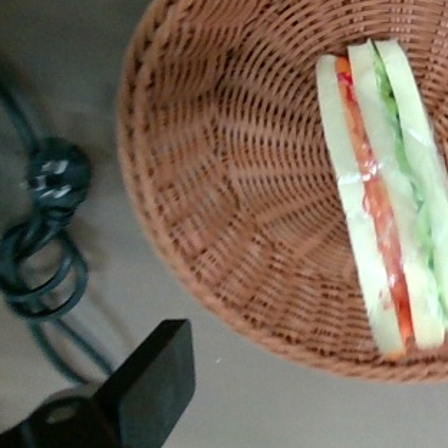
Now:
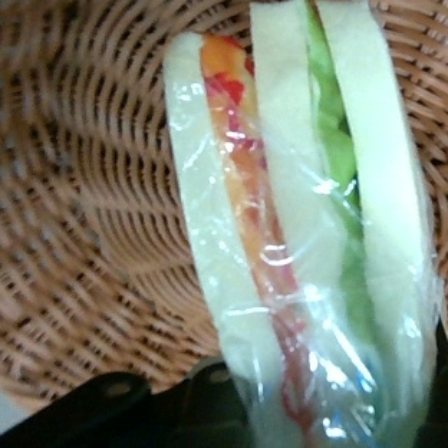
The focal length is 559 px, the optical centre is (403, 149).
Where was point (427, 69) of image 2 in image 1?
[435, 62]
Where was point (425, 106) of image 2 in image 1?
[436, 83]
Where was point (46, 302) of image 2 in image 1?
[214, 239]
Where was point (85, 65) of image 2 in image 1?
[236, 86]
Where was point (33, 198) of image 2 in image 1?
[204, 172]
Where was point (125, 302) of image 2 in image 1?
[256, 241]
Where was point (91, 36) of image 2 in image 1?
[241, 68]
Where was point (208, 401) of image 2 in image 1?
on the gripper
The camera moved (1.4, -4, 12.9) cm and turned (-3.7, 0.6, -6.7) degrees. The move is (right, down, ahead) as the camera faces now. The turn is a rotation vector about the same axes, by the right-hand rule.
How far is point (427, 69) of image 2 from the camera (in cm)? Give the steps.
Match in image 1: (435, 62)
Lens distortion: small
Corrected for the turn = (435, 62) rotated by (3.7, -0.6, 6.7) degrees = (442, 29)
Parallax in y = 29 − 69 = -40 px
Pixels from centre = 29 − 149 = -120 px
Depth = (focal length × move down − pixels from centre × move ahead) / parallax = (559 × (-4) − (-120) × 12.9) / (-40) = (-2236 − (-1548)) / (-40) = -688 / (-40) = 17.2 cm
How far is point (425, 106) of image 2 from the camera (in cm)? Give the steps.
Match in image 1: (436, 83)
Lens distortion: small
Corrected for the turn = (436, 83) rotated by (3.7, -0.6, 6.7) degrees = (440, 50)
Parallax in y = 50 − 106 = -56 px
Pixels from centre = 50 − 149 = -99 px
Depth = (focal length × move down − pixels from centre × move ahead) / parallax = (559 × (-4) − (-99) × 12.9) / (-56) = (-2236 − (-1277.1)) / (-56) = -958.9 / (-56) = 17.1 cm
